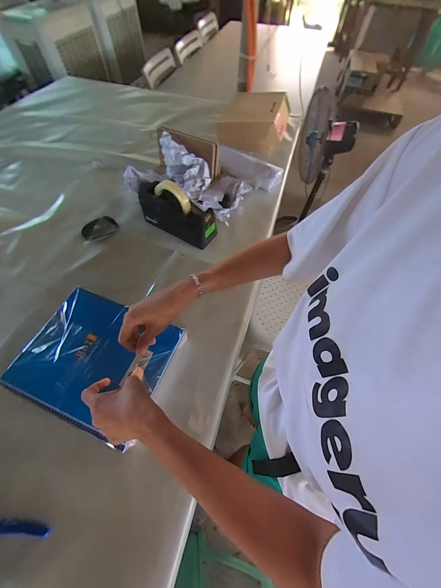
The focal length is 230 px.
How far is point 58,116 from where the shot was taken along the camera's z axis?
0.910 metres

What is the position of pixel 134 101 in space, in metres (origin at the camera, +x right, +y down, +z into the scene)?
(-0.371, -0.826, 0.999)

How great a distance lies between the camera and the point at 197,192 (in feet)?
2.188

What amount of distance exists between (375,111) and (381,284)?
2.708 meters

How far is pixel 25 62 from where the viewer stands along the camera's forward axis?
1.193 metres

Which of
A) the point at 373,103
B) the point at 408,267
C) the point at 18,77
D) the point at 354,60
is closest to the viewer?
the point at 408,267

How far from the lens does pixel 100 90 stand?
1014 millimetres

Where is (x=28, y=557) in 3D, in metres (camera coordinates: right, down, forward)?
(-0.261, 0.359, 0.316)

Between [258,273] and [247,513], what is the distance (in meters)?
0.307

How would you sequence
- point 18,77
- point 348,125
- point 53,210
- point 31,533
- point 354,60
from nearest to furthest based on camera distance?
1. point 31,533
2. point 53,210
3. point 348,125
4. point 18,77
5. point 354,60

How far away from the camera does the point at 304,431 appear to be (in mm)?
261

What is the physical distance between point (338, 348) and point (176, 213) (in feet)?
1.580

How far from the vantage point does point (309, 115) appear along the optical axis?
98.3 centimetres

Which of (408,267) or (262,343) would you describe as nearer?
(408,267)

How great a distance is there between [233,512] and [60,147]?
106.7 cm

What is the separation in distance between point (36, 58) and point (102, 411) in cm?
177.1

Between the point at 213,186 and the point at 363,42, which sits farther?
the point at 363,42

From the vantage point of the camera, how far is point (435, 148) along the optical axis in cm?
17.5

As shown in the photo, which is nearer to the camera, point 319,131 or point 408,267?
point 408,267

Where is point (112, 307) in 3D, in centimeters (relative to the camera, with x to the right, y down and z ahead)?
(-21.4, 2.6, 46.1)

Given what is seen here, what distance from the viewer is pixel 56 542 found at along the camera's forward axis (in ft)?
1.077

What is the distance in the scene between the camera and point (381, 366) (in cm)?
18.6

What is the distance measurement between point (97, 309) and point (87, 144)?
688 mm
